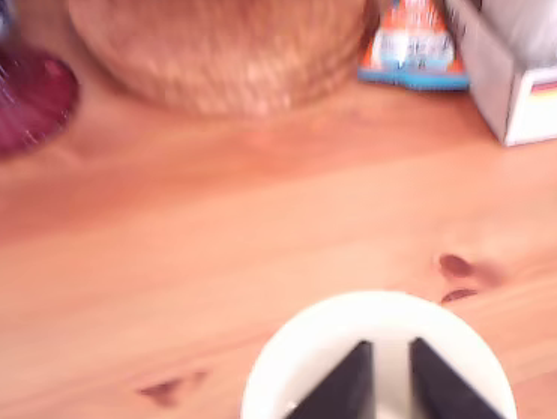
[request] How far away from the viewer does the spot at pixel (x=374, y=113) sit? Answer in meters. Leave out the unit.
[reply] 0.401
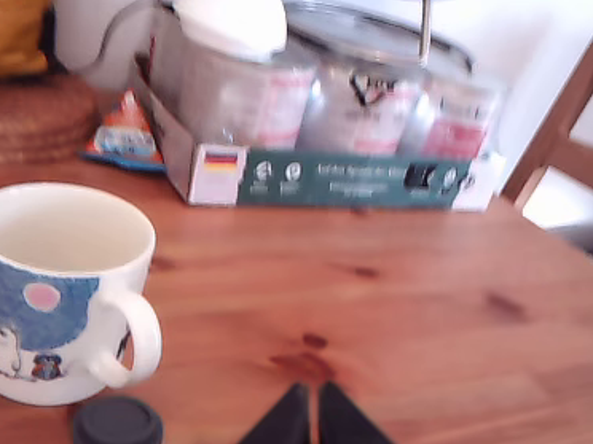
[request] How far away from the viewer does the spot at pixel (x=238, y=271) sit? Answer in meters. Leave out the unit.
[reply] 0.494
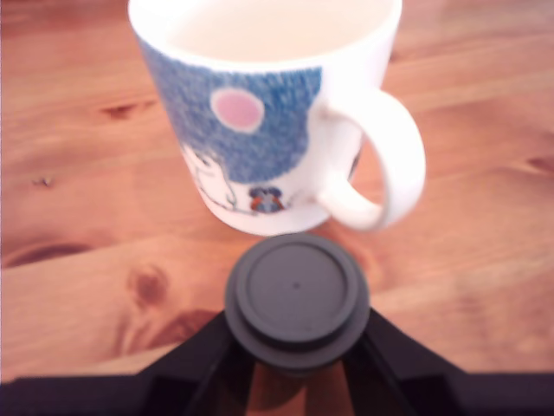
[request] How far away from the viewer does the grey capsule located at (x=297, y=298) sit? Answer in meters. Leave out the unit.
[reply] 0.083
